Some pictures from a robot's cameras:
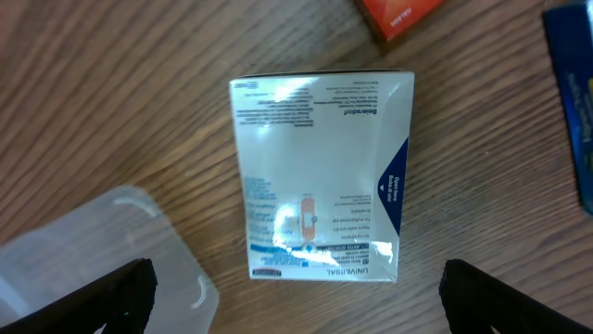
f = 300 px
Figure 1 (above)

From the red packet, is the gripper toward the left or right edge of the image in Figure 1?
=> left
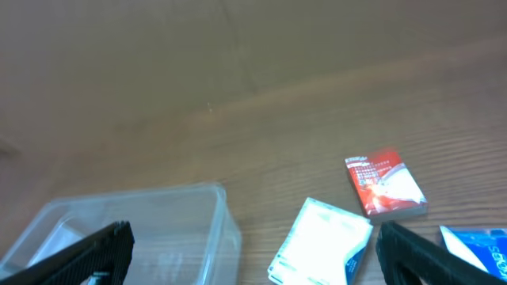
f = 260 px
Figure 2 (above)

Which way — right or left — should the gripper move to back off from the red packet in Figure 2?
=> left
